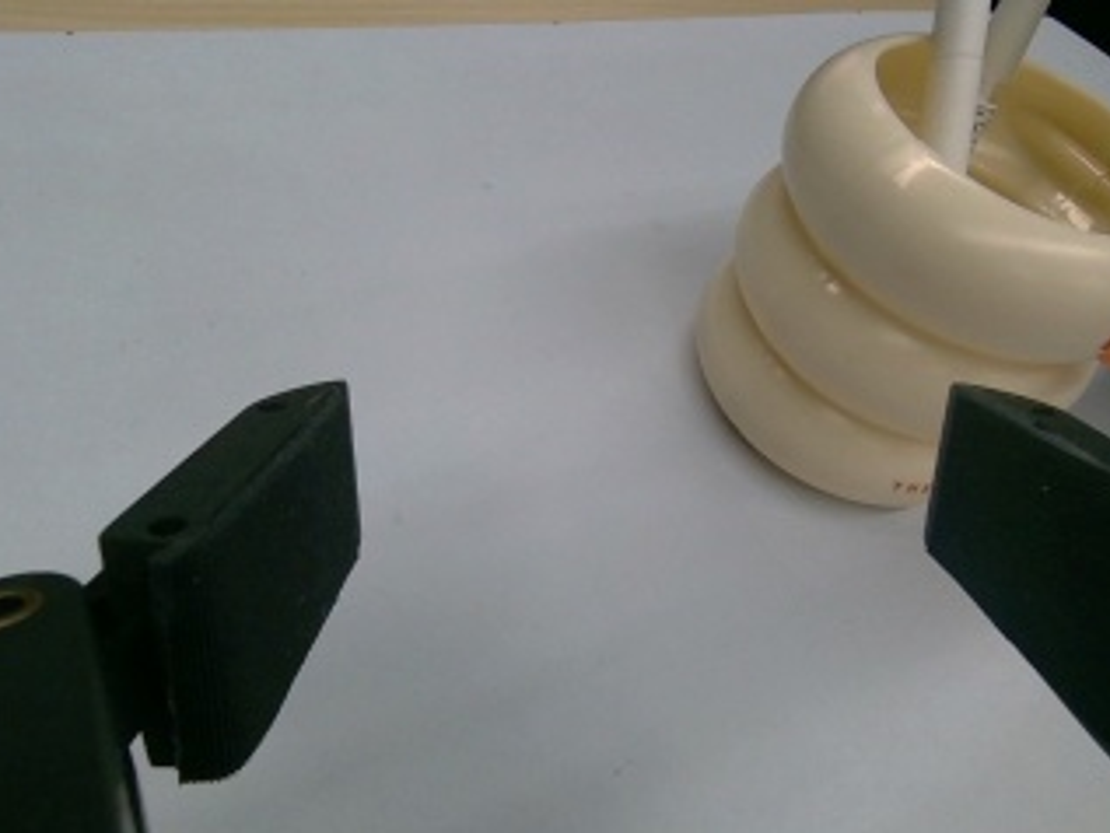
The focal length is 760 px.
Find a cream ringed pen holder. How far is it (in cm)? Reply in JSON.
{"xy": [919, 278], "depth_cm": 16.4}
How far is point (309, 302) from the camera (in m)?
0.226
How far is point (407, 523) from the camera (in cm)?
19.1
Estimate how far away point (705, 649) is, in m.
0.189
